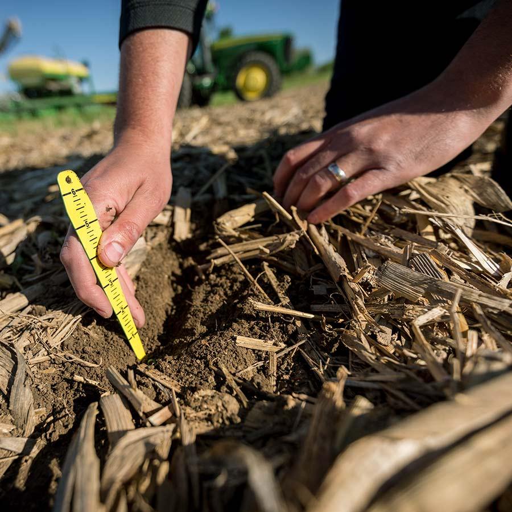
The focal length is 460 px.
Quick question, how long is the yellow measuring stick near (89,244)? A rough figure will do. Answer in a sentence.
The longest visible dimension of the yellow measuring stick near (89,244) is 16 cm.

